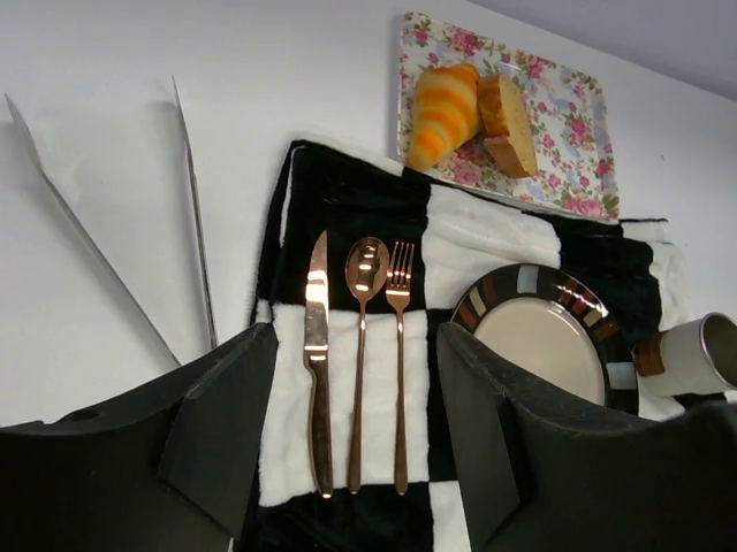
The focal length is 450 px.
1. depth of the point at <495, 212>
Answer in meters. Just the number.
0.455
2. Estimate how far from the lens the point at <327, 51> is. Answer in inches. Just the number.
18.3
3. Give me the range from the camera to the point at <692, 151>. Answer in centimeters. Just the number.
65.1
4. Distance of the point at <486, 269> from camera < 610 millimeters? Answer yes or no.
Yes.
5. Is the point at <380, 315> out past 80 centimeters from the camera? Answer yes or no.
No.
